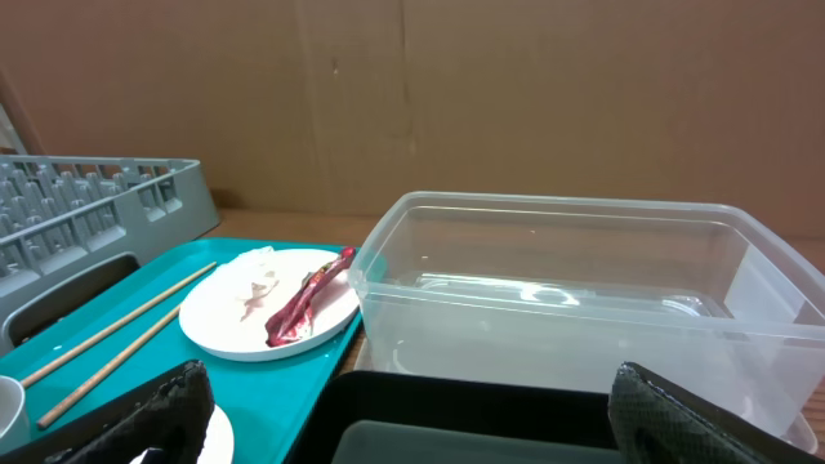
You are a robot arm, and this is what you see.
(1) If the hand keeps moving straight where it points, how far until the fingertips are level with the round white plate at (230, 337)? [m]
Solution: 0.250
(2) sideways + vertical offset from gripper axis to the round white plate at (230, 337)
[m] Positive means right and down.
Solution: [-0.174, 0.189]
